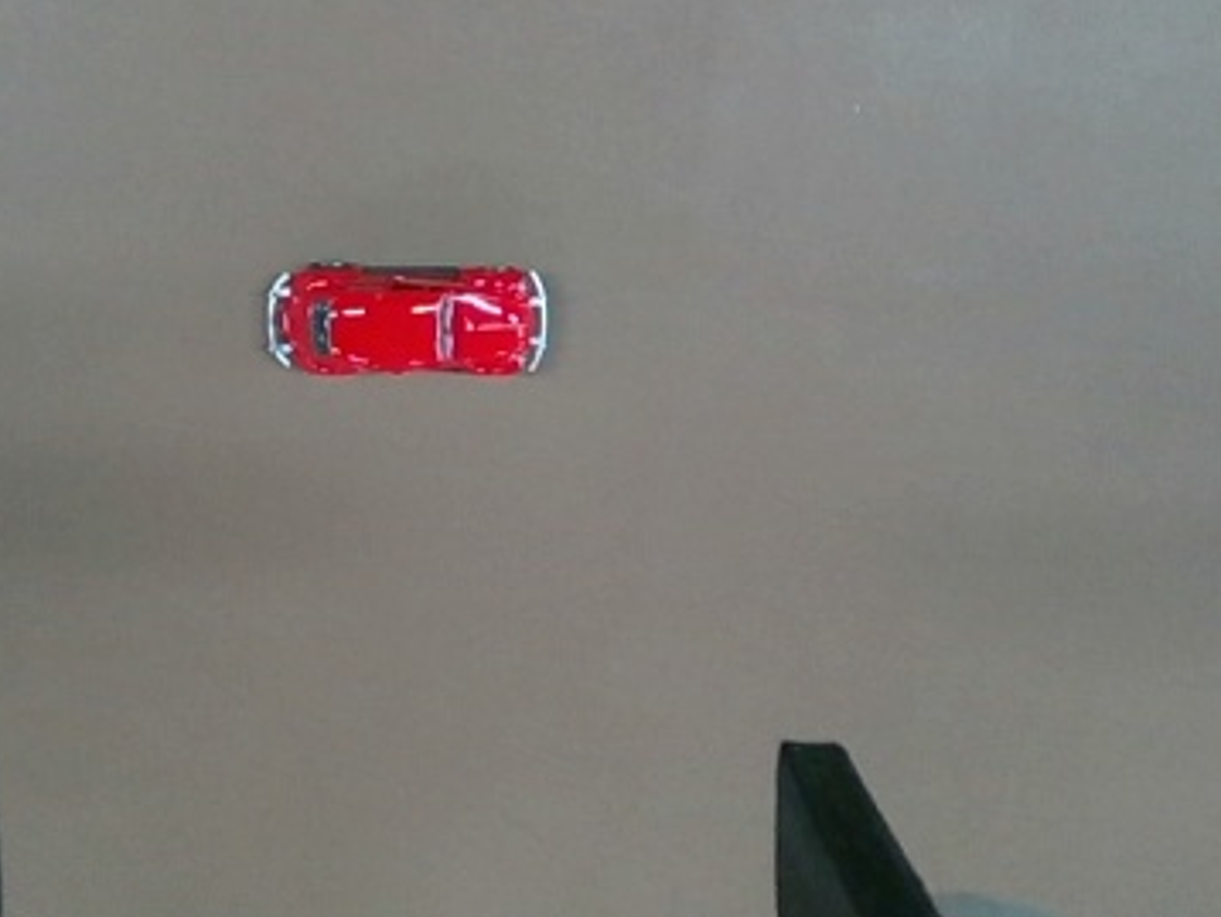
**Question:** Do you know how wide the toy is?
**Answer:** 4.3 cm

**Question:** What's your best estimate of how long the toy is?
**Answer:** 11.9 cm

